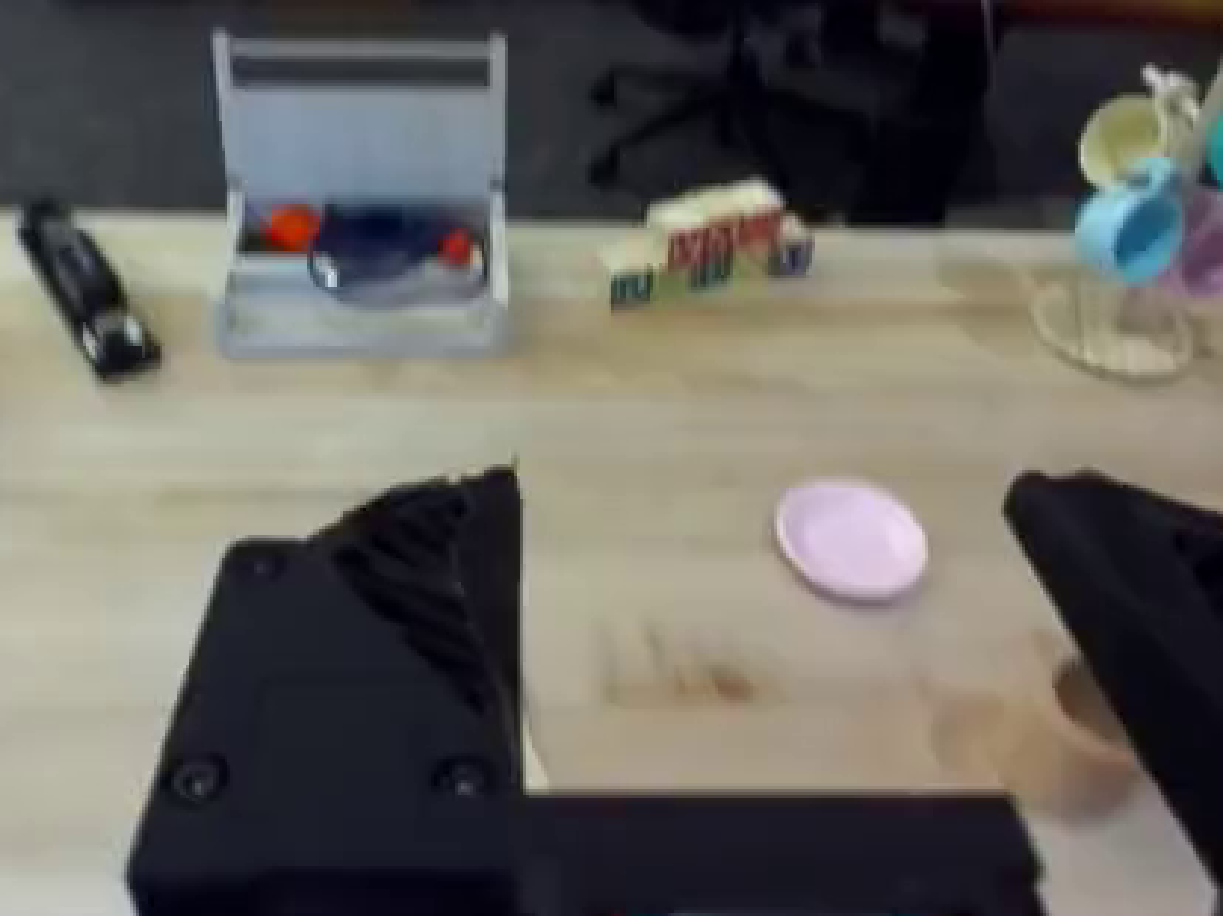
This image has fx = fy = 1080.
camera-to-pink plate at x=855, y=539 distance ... 58 centimeters
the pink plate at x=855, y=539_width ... 8 centimeters
